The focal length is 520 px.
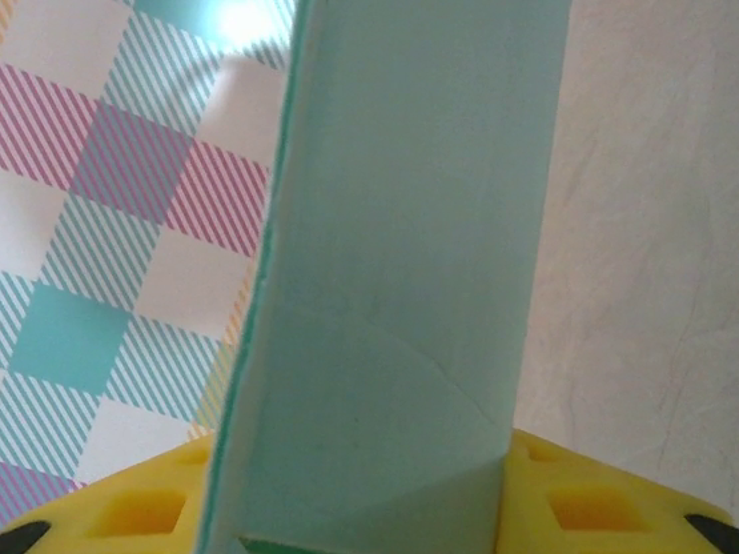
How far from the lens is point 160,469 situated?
0.076 m

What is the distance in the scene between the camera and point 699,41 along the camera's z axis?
260mm

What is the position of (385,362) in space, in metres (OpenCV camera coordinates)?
(0.002, 0.012, 0.074)

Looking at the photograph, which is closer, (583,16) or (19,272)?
(583,16)

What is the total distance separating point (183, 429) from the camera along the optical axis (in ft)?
1.692

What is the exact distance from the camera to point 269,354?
2.75 inches

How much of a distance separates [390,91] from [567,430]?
22.6cm

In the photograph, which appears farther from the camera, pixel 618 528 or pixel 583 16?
pixel 583 16

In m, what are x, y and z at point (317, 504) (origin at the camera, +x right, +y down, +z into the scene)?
(-0.007, 0.030, 0.070)

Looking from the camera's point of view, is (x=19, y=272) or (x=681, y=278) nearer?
(x=681, y=278)

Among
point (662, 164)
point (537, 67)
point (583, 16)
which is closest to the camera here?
point (537, 67)

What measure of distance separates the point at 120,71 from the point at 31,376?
11.61 inches

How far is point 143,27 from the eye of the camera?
1.508 feet

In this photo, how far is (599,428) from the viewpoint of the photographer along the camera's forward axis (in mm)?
238

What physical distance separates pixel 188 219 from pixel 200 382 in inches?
6.32

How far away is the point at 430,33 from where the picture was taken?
3.16 inches

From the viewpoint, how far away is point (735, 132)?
22.1cm

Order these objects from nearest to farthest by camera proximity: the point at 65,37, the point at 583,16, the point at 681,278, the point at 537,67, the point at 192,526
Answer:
the point at 192,526 < the point at 537,67 < the point at 681,278 < the point at 583,16 < the point at 65,37

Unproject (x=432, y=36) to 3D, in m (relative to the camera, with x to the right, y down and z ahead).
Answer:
(0.010, -0.037, 0.080)

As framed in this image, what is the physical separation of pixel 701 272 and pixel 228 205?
0.395 meters

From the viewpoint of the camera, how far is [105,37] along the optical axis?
45.5cm

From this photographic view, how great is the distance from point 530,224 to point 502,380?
0.080 ft

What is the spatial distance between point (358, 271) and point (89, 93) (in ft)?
1.599
